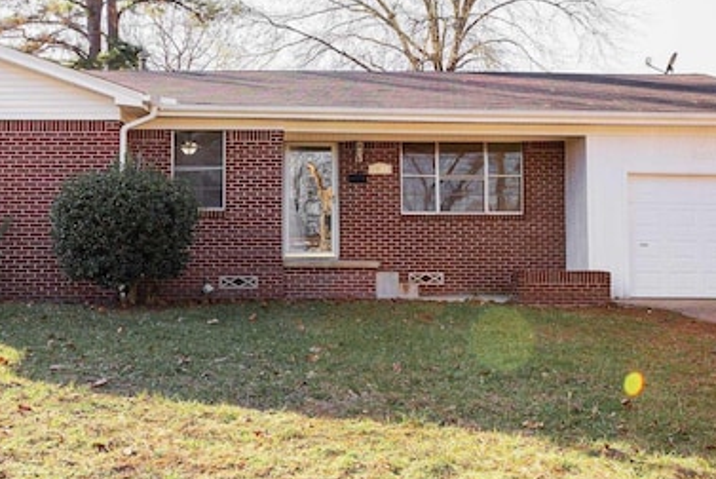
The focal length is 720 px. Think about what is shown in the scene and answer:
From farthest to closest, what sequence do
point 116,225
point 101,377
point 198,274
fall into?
point 198,274 → point 116,225 → point 101,377

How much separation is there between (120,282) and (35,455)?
520 centimetres

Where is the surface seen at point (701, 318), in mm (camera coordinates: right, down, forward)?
(4545, 1036, 9970)

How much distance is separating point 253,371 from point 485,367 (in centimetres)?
207

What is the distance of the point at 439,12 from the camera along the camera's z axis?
23668 millimetres

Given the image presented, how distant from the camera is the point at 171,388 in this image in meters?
5.51

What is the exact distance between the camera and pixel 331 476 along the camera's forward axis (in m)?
3.91

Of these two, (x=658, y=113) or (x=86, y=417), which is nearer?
(x=86, y=417)

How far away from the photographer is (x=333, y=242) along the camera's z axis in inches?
485

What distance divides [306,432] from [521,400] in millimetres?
1807

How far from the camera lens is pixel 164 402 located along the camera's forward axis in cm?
515

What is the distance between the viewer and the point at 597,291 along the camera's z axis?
11170mm

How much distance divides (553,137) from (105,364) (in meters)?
8.35

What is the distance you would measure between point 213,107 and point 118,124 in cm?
140

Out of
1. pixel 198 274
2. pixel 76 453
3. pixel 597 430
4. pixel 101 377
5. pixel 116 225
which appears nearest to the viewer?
pixel 76 453

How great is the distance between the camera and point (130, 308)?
9486 mm

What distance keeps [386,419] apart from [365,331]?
320 cm

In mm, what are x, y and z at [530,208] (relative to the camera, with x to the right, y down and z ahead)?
(2898, -540, 12366)

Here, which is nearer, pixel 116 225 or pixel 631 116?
pixel 116 225

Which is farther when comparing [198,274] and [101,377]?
[198,274]

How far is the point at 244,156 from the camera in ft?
35.8

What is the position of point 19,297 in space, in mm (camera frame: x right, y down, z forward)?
(-4875, 837, 10022)

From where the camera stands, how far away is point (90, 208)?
28.8 ft
